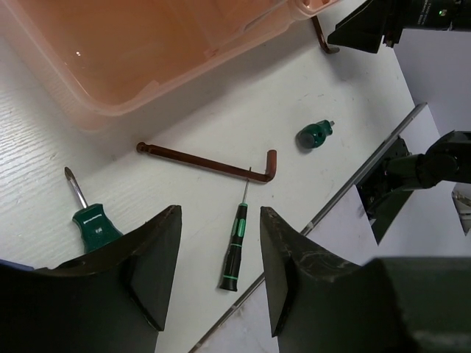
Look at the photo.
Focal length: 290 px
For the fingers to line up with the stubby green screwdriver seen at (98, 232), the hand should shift 4.0 inches to the left.
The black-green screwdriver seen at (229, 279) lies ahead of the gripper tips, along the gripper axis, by 1.2 inches.
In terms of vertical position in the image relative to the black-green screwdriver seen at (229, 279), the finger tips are further up.
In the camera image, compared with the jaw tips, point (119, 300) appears lower.
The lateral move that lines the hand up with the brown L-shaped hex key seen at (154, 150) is 2.7 inches to the left.
